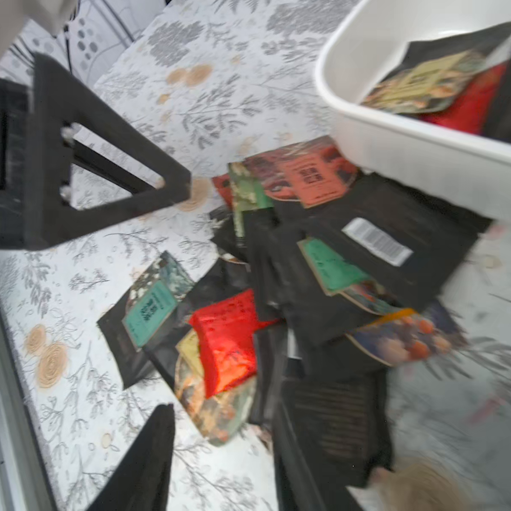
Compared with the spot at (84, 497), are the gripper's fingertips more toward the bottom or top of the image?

The gripper's fingertips are closer to the top edge than the spot at (84, 497).

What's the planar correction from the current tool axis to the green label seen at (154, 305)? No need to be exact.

To center the green label seen at (154, 305) on the tool axis, the gripper moves 0.06 m left and 0.05 m down.

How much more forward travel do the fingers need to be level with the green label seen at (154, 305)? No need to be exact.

In the pointing direction, the distance still to close between the jaws and the green label seen at (154, 305) is 0.13 m.

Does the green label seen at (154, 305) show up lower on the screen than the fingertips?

No.

